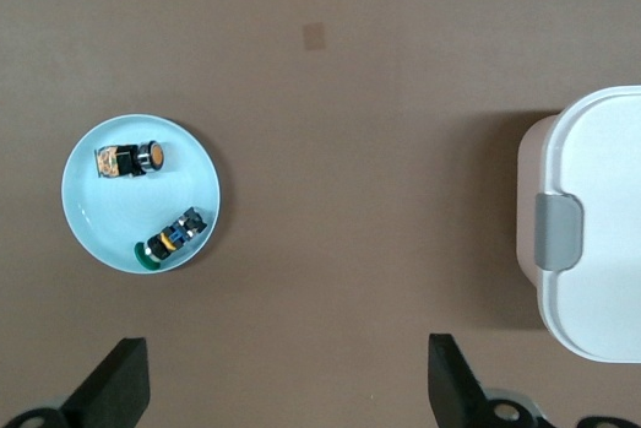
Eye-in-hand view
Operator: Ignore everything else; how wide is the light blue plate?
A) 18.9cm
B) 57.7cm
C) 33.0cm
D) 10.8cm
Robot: A
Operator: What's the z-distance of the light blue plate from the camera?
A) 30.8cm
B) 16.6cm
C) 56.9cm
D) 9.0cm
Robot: C
